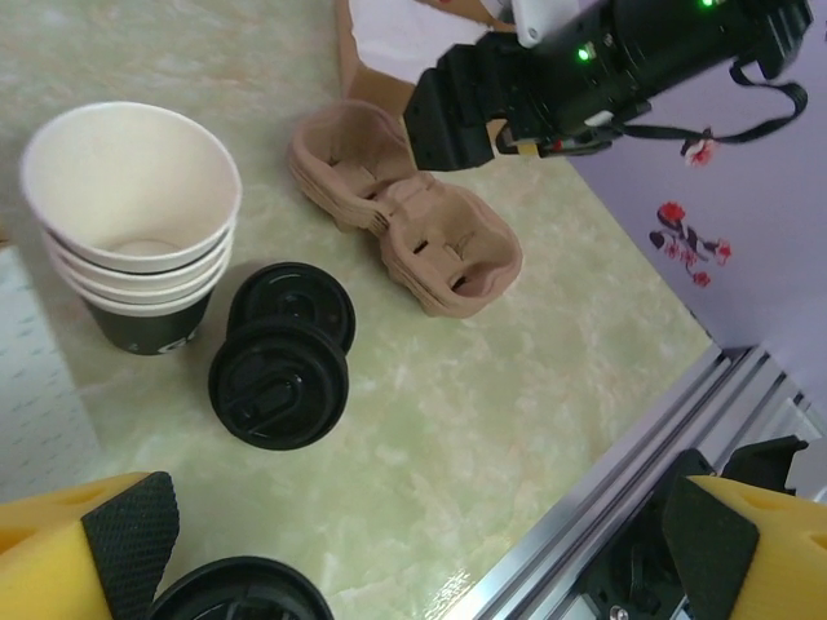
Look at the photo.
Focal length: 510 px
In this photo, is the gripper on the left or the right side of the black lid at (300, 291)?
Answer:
right
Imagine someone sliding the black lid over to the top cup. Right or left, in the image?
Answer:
left
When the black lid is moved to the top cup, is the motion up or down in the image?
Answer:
up
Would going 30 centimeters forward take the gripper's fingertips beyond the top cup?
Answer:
yes
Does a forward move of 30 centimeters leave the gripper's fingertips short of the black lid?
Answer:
no
